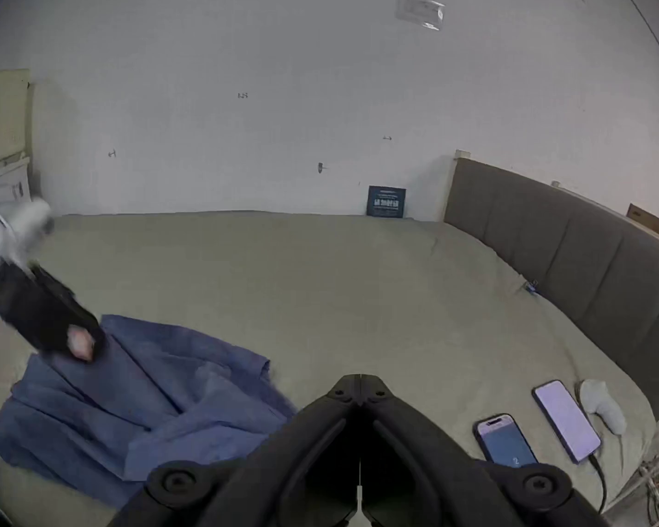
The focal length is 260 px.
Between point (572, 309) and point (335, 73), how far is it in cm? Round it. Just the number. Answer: 112
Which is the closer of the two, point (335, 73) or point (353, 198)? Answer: point (335, 73)
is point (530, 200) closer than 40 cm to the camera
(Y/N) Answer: N.
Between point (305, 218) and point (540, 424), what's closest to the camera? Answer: point (540, 424)
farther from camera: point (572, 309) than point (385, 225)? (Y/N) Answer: N.
